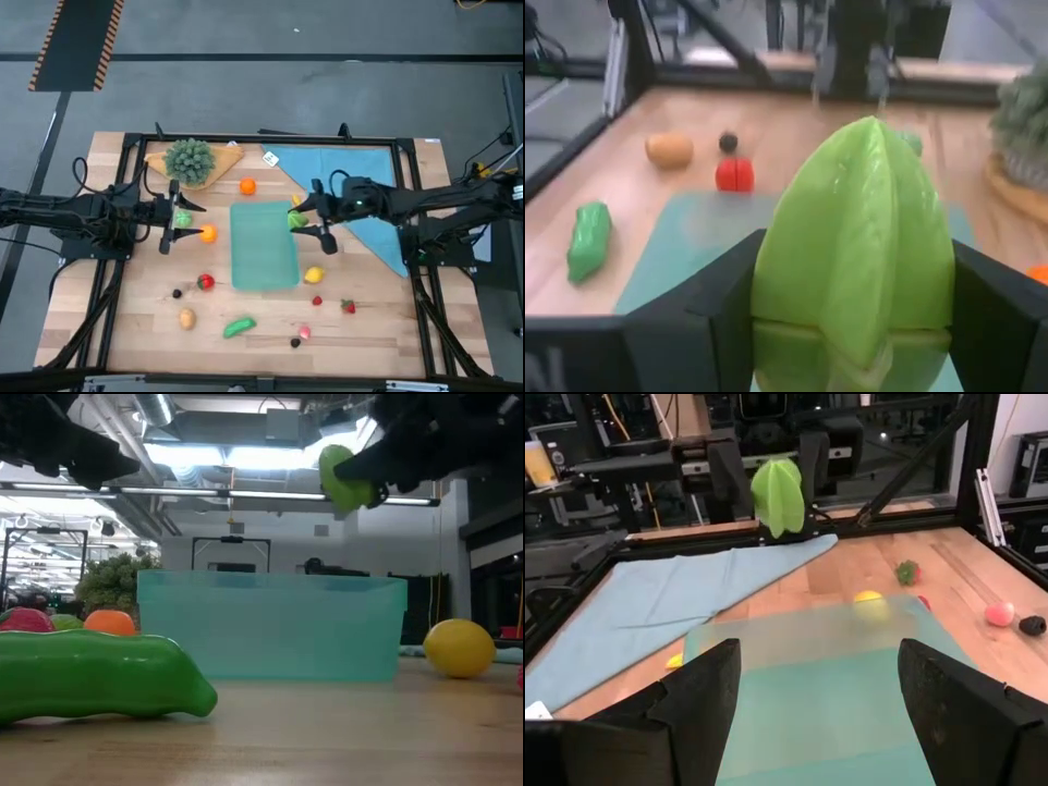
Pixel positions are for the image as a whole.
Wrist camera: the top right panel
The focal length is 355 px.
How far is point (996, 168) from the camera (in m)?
0.418
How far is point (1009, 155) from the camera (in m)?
0.392
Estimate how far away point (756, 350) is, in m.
0.088
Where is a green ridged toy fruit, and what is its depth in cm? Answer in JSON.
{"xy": [854, 261], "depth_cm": 8.0}
